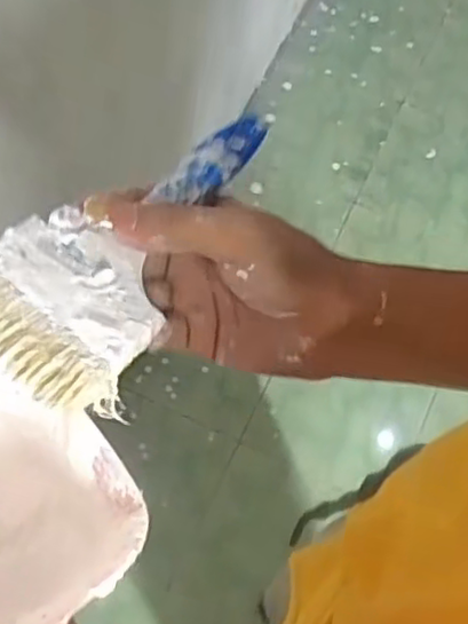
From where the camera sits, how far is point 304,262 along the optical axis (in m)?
0.35

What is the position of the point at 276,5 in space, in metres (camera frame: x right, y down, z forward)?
(0.094, -0.742, 1.980)

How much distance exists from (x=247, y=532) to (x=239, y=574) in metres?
0.08

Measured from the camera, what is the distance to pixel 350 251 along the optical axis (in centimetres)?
175.6

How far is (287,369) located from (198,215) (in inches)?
3.43

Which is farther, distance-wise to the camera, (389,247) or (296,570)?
(389,247)

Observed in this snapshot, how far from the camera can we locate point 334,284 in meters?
0.35

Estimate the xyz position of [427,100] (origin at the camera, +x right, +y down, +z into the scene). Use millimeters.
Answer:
(450, -493, 1932)

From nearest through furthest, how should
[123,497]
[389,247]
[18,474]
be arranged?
[123,497] → [18,474] → [389,247]

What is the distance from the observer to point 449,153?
1.83 m

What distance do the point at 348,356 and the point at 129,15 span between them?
1451 millimetres

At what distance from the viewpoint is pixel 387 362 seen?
14.64 inches

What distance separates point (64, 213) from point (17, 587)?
167mm

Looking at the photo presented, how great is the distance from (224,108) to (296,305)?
1758 mm

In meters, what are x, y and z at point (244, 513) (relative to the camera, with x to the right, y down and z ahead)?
(0.017, 0.369, 1.362)

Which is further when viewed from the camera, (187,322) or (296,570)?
(296,570)

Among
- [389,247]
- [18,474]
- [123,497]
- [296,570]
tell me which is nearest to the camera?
[123,497]

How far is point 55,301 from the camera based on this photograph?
306 mm

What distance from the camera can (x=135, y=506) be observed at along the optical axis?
29.7cm

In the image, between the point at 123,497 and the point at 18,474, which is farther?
the point at 18,474

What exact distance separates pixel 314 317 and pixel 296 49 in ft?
5.59

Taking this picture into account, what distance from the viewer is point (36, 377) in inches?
11.34

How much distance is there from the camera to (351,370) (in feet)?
1.23
